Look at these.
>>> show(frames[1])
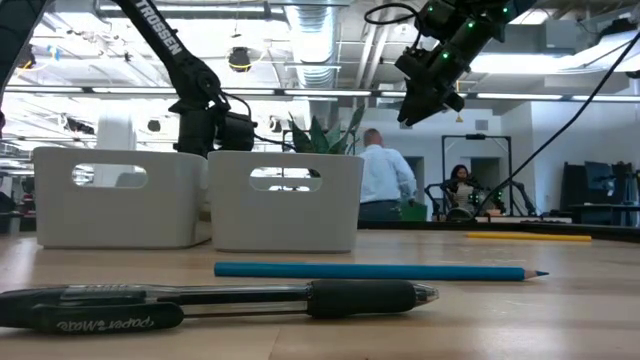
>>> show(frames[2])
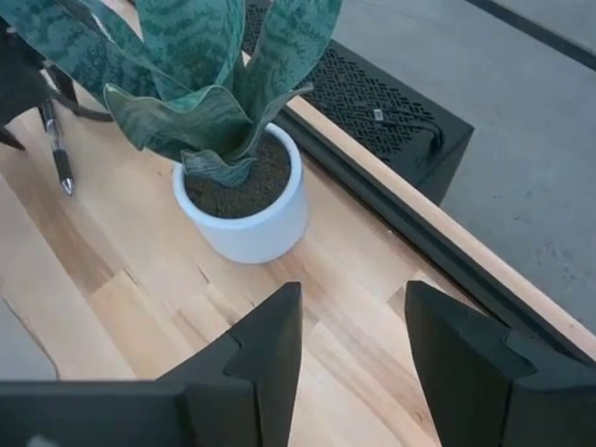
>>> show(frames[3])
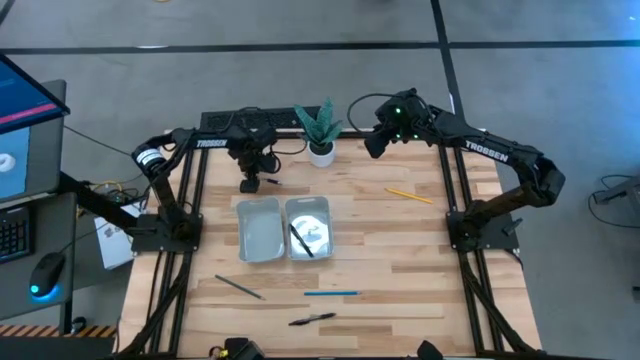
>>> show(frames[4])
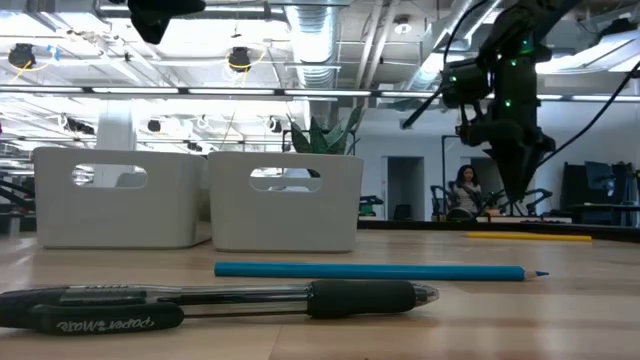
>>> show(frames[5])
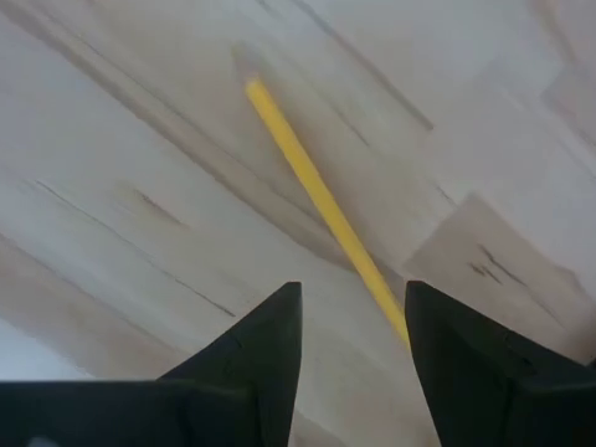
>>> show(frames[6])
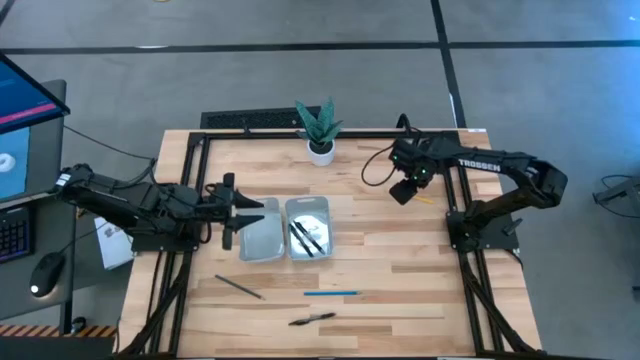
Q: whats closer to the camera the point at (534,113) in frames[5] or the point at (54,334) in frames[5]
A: the point at (534,113) in frames[5]
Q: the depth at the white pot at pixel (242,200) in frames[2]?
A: 29.2 centimeters
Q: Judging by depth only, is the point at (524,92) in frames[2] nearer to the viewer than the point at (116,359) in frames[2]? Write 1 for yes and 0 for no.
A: 0
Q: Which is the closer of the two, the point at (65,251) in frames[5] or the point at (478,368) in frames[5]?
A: the point at (478,368) in frames[5]
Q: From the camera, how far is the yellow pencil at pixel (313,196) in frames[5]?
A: 16.6 centimeters
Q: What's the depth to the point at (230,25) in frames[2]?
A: 21.2 centimeters
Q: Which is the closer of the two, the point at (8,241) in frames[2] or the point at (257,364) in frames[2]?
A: the point at (257,364) in frames[2]
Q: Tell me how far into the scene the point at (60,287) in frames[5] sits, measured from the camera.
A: 18.1 centimeters
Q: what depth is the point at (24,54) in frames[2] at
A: 31.5 centimeters
